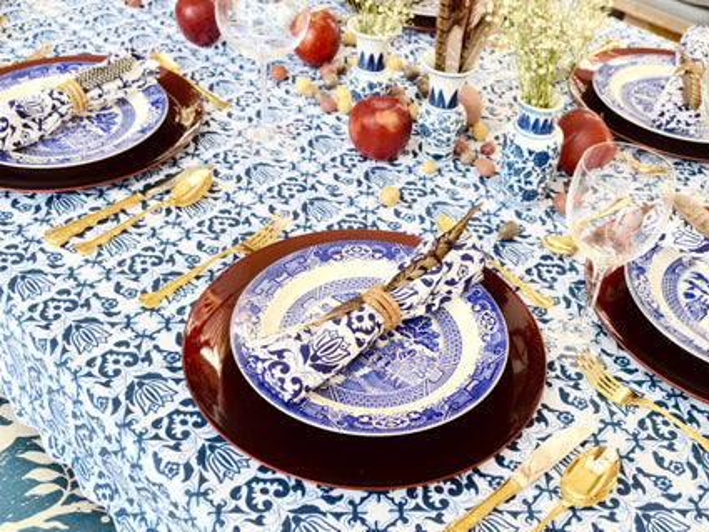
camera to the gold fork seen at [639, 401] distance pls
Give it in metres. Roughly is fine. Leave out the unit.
0.96

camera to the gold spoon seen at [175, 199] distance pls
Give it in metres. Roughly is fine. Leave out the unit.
1.14

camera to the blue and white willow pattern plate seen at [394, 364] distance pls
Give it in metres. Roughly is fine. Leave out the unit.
0.95

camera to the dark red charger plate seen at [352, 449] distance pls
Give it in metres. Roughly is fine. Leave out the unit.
0.87

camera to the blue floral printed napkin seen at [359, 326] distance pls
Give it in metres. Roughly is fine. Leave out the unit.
0.93

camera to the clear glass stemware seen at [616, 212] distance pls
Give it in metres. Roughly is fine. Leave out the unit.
0.96

